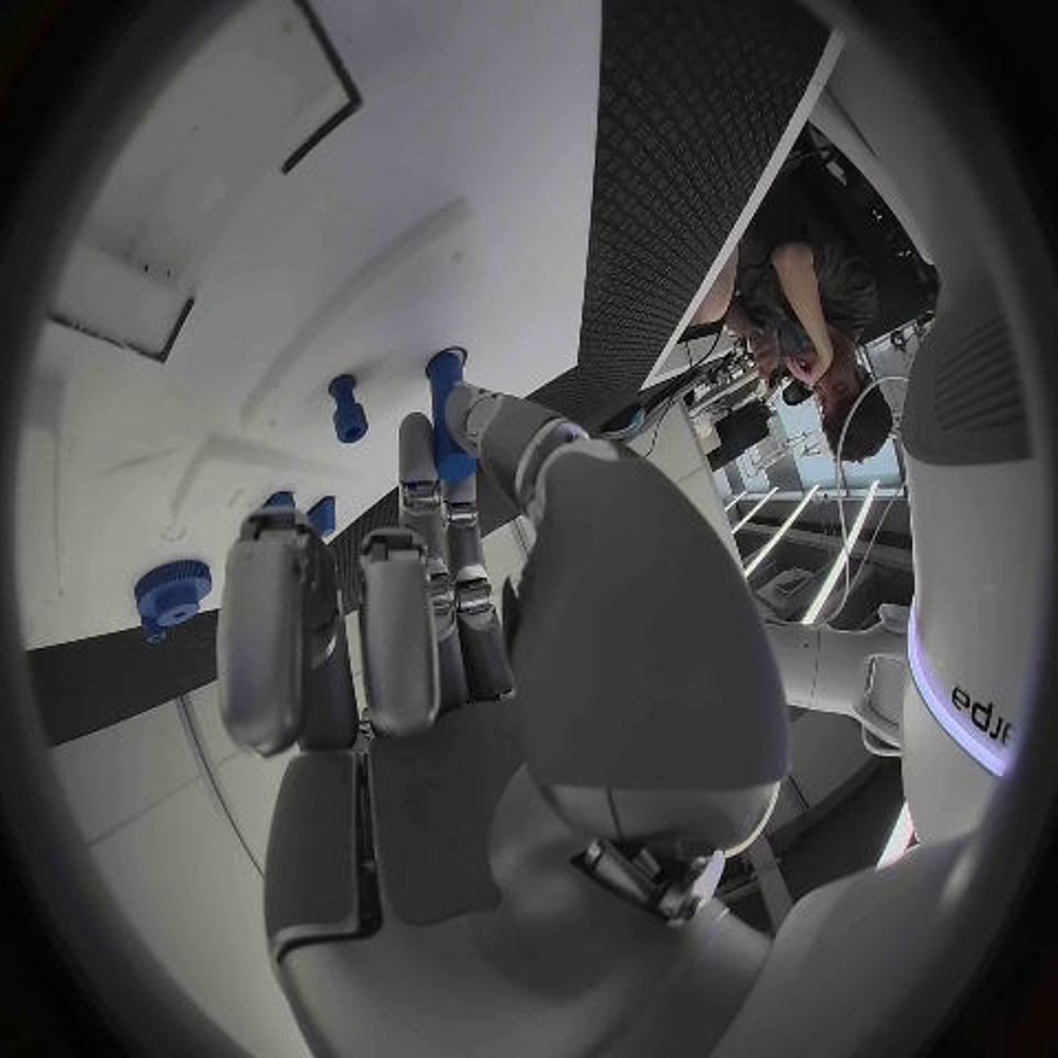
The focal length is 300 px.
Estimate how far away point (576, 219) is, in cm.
9.8
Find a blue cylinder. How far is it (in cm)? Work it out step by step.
Pixel: (351, 419)
Endpoints: (339, 378), (355, 442)
Span in pixels = √((355 - 339)² + (442 - 378)²) = 66 px
Actual span ≈ 2.4 cm
Distance = focal length × actual span / span in pixels = 300 × 2.4 / 66 = 10.9 cm
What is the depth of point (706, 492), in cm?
143.2
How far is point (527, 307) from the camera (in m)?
0.136
